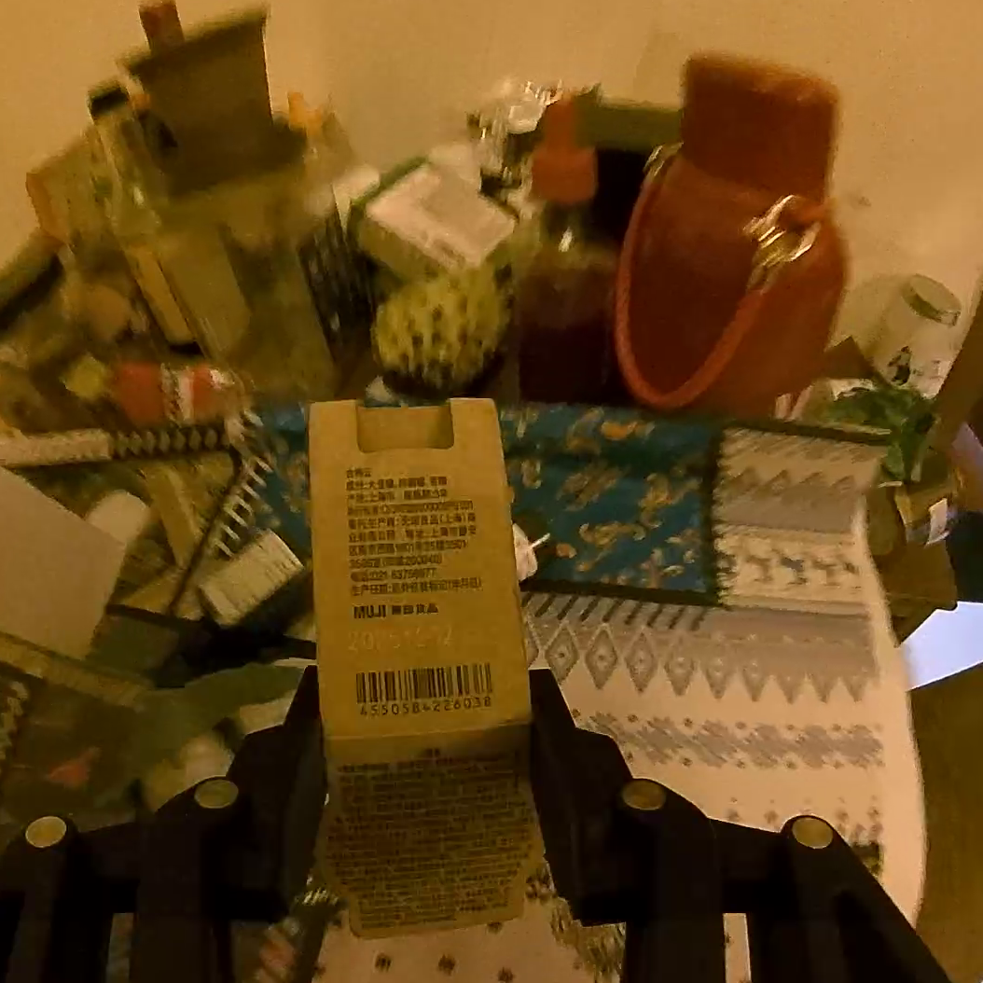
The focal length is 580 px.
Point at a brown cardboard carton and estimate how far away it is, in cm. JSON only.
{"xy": [425, 700], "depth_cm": 10.1}
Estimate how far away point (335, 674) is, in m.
0.101
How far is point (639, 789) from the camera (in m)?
0.075
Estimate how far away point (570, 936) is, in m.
0.170
